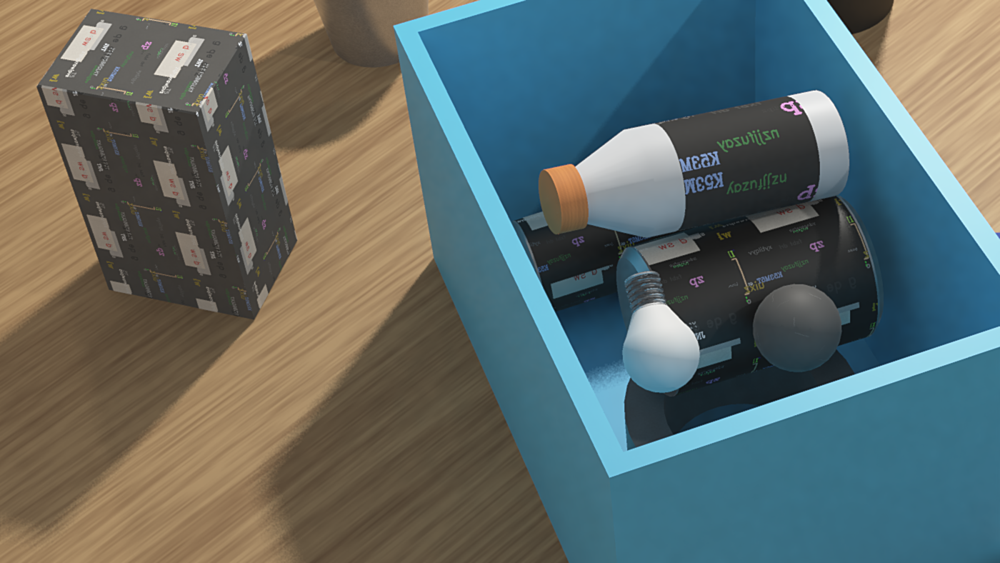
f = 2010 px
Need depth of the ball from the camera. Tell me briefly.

The ball sits 89.1 cm from the camera.

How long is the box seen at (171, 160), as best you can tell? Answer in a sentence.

At full length, the box seen at (171, 160) measures close to 16.9 cm.

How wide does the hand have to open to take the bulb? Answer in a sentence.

A gripper closing on the bulb needs an opening of about 2.9 cm.

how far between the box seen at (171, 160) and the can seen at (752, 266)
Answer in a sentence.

Taking depth into account, the box seen at (171, 160) and the can seen at (752, 266) are 30.3 cm apart.

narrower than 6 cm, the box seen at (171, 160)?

no

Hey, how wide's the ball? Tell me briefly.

The width across the ball works out to 3.9 cm.

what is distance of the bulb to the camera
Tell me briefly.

The depth of the bulb is 88.8 cm.

